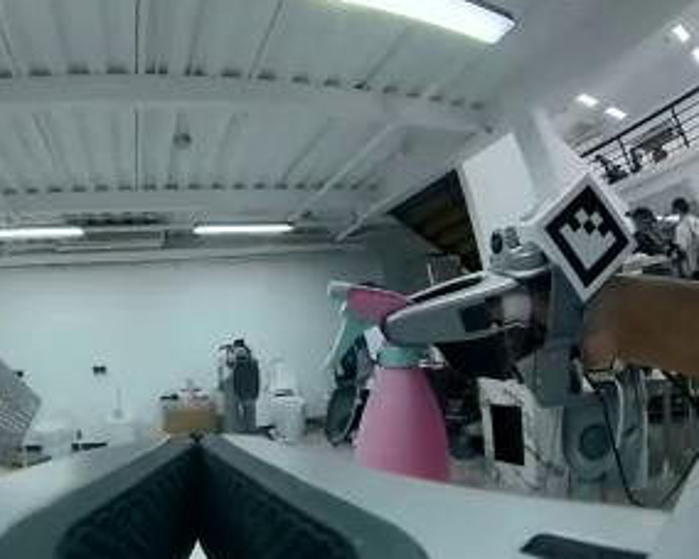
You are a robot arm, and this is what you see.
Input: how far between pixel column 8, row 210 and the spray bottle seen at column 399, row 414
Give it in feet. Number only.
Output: 13.2
